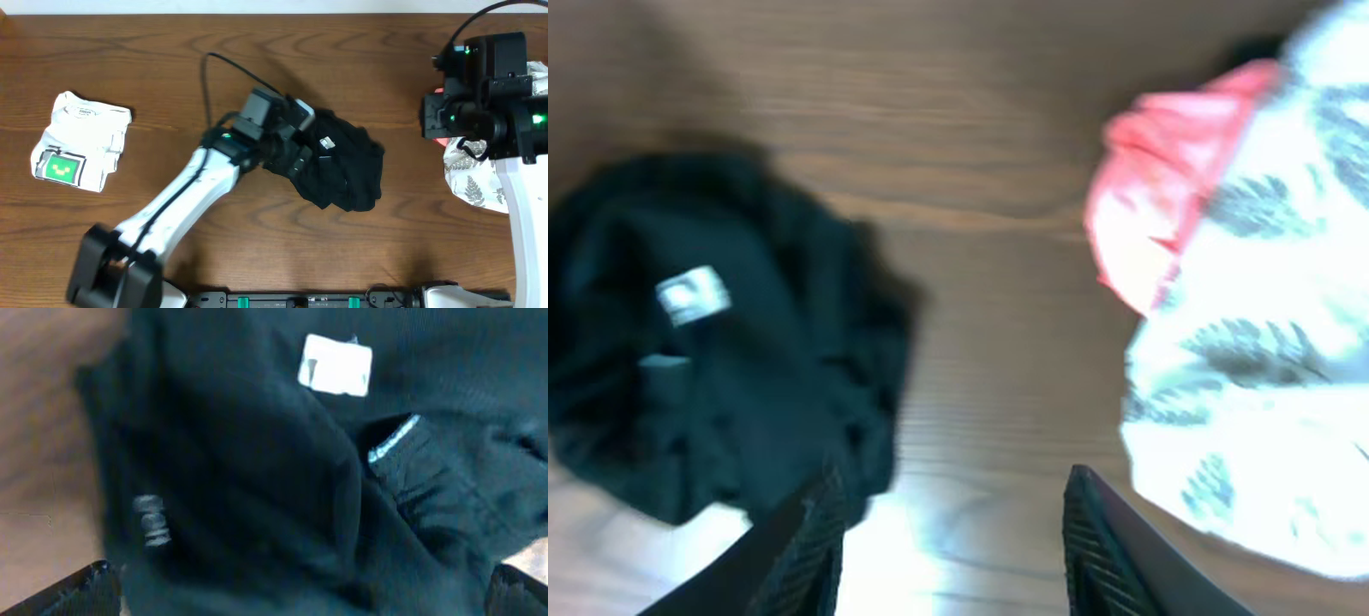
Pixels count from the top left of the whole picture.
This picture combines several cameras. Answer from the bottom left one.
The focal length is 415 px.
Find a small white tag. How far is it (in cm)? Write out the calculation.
Location: (336, 364)
Edges: (301, 361), (370, 368)
Size in pixels = sqrt((370 - 301)^2 + (368 - 361)^2) = 69 px
Physical size ≈ 3.1 cm
Distance = focal length * physical size / size in pixels = 415 * 3.1 / 69 = 18.6 cm
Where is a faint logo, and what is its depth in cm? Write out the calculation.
Location: (149, 518)
Edges: (145, 495), (157, 546)
Size in pixels = sqrt((157 - 145)^2 + (546 - 495)^2) = 52 px
Physical size ≈ 2.0 cm
Distance = focal length * physical size / size in pixels = 415 * 2.0 / 52 = 16.0 cm
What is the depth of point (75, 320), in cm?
21.7
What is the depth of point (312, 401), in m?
0.144
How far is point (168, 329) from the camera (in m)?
0.161
